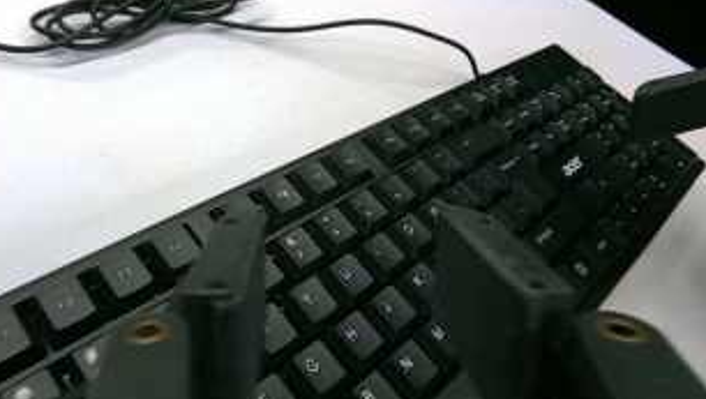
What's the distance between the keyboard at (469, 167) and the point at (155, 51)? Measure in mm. 172 mm.
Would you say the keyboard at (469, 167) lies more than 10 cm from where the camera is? Yes.
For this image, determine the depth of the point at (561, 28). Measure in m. 0.444 m.
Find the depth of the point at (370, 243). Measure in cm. 19.6 cm.
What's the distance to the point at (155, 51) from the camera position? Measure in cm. 25.7 cm.
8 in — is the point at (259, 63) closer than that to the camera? No.
